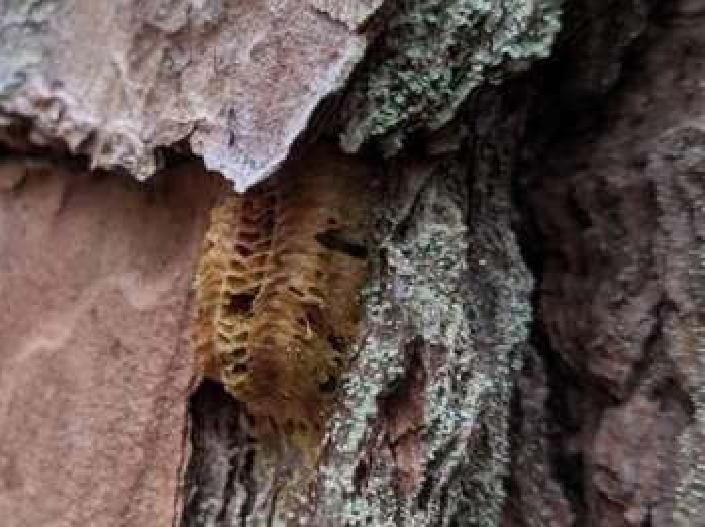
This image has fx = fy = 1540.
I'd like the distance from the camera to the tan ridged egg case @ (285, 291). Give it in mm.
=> Approximately 132 mm.
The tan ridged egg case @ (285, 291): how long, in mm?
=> Approximately 25 mm.
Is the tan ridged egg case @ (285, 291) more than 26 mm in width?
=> No.
